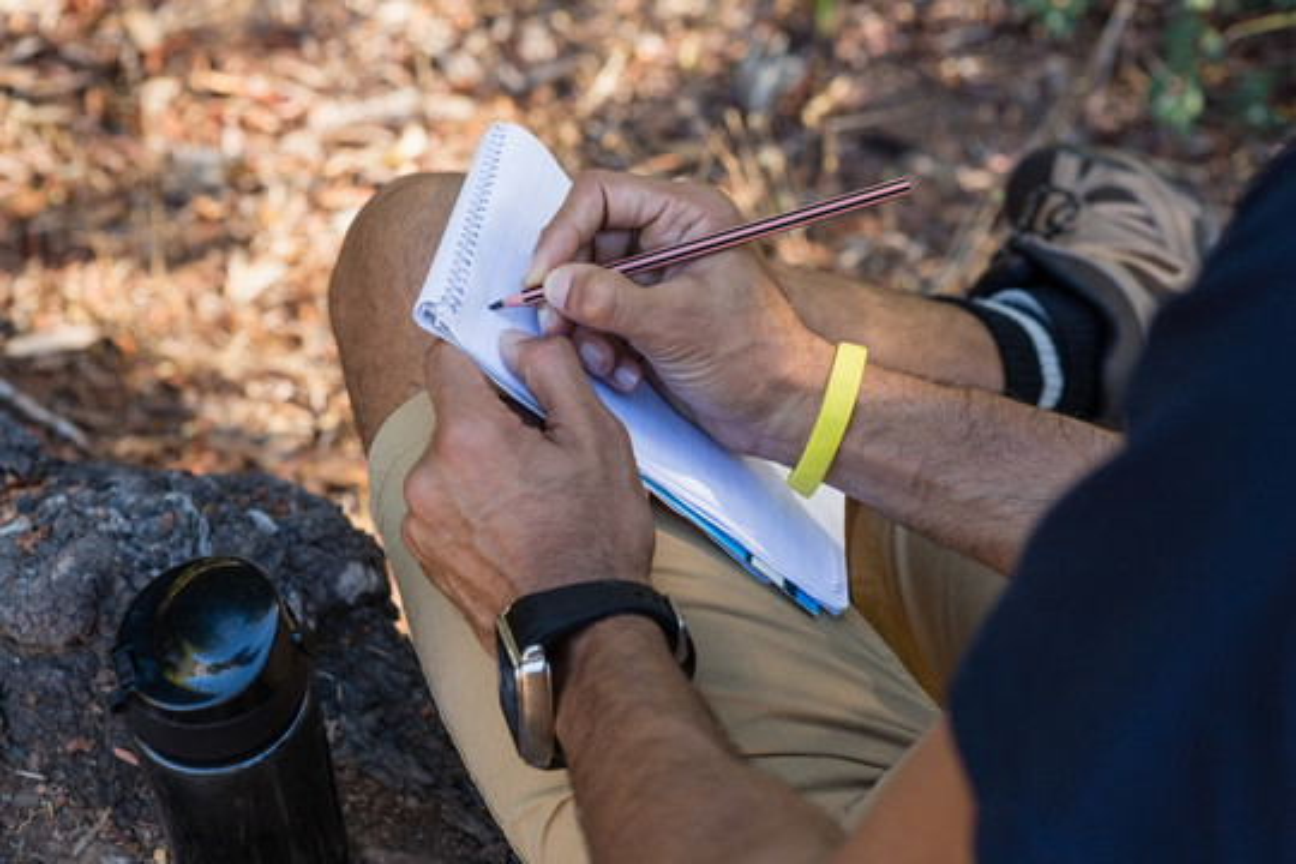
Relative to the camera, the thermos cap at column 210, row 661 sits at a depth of seventy-two centimetres.
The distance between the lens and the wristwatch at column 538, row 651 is seventy-three centimetres.
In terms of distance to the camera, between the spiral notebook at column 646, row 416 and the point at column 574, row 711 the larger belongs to the spiral notebook at column 646, row 416.
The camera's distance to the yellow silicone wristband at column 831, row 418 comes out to eighty-five centimetres.
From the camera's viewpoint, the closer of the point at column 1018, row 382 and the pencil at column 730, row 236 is the pencil at column 730, row 236.
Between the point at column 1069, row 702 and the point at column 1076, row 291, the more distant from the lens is the point at column 1076, row 291.
